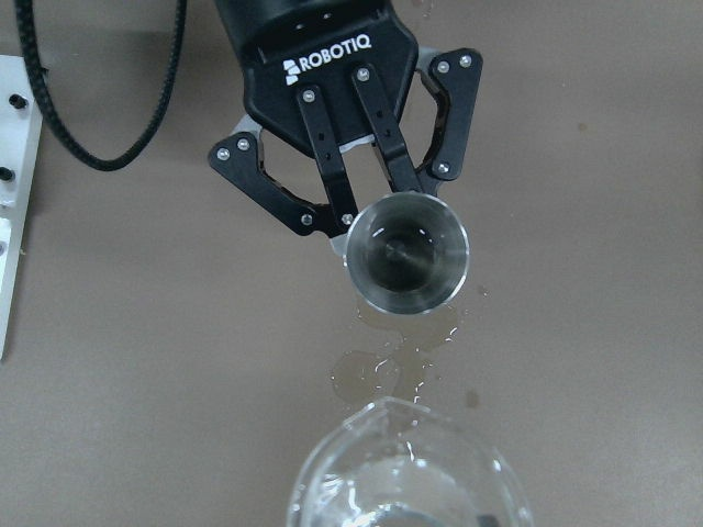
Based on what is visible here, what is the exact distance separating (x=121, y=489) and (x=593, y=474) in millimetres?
365

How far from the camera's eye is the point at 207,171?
416 millimetres

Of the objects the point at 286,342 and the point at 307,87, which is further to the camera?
the point at 286,342

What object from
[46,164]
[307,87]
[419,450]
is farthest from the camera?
[46,164]

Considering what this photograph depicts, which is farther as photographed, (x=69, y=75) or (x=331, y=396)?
(x=69, y=75)

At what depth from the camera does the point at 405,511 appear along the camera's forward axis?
0.385m

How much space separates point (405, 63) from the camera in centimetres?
22.4

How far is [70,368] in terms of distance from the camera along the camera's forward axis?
1.322ft

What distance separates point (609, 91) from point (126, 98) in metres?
0.398

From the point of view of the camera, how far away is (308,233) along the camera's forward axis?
23.5 cm

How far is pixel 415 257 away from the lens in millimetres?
211

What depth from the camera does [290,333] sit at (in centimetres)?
40.3

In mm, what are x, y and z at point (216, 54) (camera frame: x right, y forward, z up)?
(-114, 425, 174)

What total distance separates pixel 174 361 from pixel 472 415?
0.238m

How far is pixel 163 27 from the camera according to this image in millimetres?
428

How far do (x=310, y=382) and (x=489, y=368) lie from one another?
5.54 inches

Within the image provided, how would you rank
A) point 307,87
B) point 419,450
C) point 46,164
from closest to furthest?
point 307,87 < point 419,450 < point 46,164

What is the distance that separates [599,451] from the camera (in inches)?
15.35

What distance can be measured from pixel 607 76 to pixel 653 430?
0.285 m

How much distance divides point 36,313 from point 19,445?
10.4cm

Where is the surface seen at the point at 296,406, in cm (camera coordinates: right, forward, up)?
(-4.4, 39.7, -11.3)

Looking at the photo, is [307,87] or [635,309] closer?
[307,87]

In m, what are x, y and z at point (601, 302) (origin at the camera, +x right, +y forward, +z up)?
(0.196, 0.400, -0.032)
